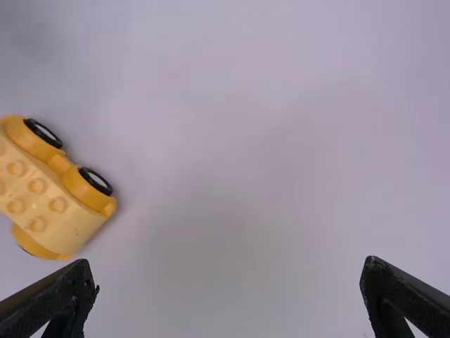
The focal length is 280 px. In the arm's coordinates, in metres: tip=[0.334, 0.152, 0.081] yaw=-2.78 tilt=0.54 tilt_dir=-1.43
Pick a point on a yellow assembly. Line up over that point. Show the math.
Yellow assembly: at (57, 201)
Going straight down, the gripper lands at: (208, 228)
Error right in the image ≈ -0.093 m
Error up in the image ≈ 0.023 m
Image right, in the arm's axes = (cos(yaw), sin(yaw)) = (cos(-2.78), sin(-2.78)) = (-0.935, -0.354)
Image up, in the arm's axes = (-sin(yaw), cos(yaw)) = (0.354, -0.935)
Move = error right * image right + error up * image up = -0.093 * (-0.935, -0.354) + 0.023 * (0.354, -0.935) = (0.095, 0.011) m
Target = tip + move = (0.334, 0.152) + (0.095, 0.011) = (0.429, 0.163) m
Length of the move = sqrt(0.095^2 + 0.011^2) = 0.096 m
Lined up before the move (within 0.02 m)? 0.096 >= 0.02, so no
